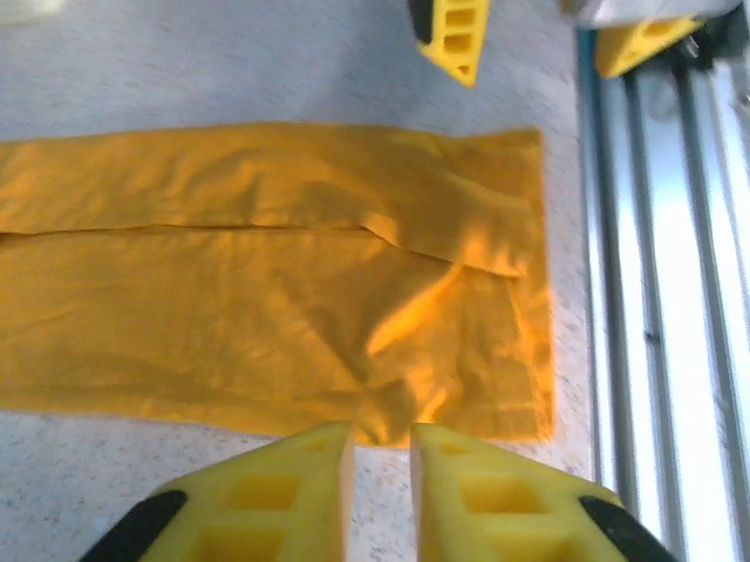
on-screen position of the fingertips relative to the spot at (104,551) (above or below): Above.
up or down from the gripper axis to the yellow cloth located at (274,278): Down.
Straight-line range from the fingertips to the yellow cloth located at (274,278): 21.7 cm.
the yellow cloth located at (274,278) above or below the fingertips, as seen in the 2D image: Above.
